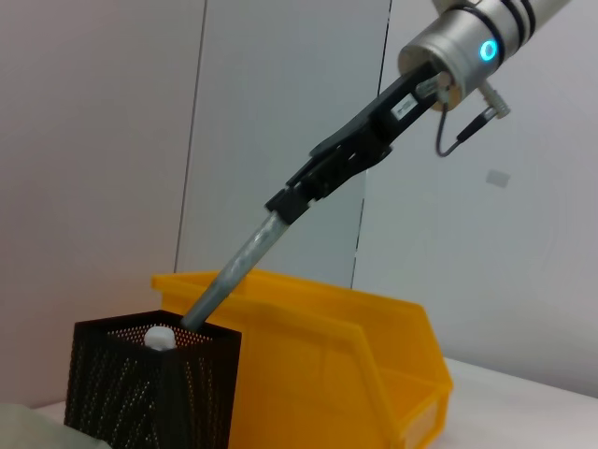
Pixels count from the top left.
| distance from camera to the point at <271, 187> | 701 millimeters |
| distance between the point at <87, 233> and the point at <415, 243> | 530 millimeters |
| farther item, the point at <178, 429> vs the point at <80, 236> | the point at <80, 236> |
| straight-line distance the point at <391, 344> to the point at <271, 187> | 283 millimeters |
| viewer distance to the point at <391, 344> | 487 millimeters |
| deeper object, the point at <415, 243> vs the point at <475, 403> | the point at <415, 243> |
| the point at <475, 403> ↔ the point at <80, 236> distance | 450 millimeters |
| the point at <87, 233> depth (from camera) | 490 millimeters |
